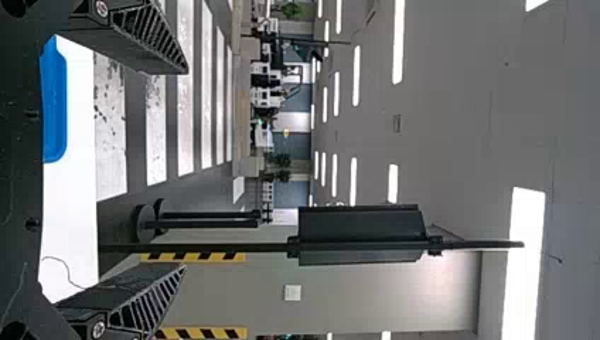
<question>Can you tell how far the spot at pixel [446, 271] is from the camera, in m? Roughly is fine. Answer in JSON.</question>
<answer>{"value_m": 2.3}</answer>
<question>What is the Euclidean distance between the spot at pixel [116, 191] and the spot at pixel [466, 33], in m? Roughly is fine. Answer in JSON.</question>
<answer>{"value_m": 3.0}</answer>
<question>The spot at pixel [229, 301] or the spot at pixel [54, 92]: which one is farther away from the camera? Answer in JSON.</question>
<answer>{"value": "spot at pixel [229, 301]"}</answer>
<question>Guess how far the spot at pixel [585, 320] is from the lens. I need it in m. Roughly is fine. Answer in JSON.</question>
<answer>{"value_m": 1.6}</answer>
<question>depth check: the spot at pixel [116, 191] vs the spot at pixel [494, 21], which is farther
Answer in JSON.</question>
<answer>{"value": "spot at pixel [494, 21]"}</answer>
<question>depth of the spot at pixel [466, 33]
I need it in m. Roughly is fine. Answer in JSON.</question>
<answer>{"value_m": 2.7}</answer>
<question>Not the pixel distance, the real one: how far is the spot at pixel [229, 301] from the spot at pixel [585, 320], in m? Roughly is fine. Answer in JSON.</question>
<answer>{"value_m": 2.1}</answer>
